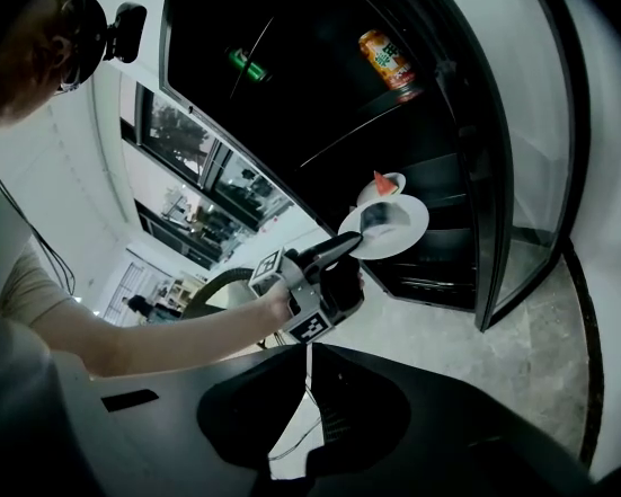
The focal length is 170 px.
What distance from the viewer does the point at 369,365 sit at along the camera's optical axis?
0.225 feet

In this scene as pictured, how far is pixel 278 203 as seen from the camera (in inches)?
58.08

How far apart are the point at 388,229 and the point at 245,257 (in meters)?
1.690

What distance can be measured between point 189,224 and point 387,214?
2790 mm

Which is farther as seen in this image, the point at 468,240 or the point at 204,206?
the point at 204,206

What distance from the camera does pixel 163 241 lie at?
292.9 cm

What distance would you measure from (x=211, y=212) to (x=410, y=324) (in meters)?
2.153

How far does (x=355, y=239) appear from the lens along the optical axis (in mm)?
257

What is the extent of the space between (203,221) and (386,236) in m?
2.427

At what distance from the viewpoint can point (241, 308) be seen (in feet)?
0.734

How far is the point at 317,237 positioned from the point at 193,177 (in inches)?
50.60

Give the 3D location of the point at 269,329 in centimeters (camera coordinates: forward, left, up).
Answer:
(21.7, 5.6, -11.2)

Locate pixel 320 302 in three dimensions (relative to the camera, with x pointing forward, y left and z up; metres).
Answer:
(0.197, -0.012, -0.065)

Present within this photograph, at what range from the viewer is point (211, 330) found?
19.3cm

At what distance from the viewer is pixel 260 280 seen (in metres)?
0.253

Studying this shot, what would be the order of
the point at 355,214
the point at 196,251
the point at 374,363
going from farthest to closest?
the point at 196,251 → the point at 355,214 → the point at 374,363

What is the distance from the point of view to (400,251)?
21.6cm

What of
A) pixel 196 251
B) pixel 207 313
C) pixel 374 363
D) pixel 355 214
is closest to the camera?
pixel 374 363

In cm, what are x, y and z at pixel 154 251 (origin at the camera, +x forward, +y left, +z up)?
(287.3, 328.4, -0.9)

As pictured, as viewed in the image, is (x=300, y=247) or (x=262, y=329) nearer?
(x=262, y=329)

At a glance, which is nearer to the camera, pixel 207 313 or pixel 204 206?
pixel 207 313

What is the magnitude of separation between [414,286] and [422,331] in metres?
0.184

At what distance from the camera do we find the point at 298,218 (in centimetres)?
118.5
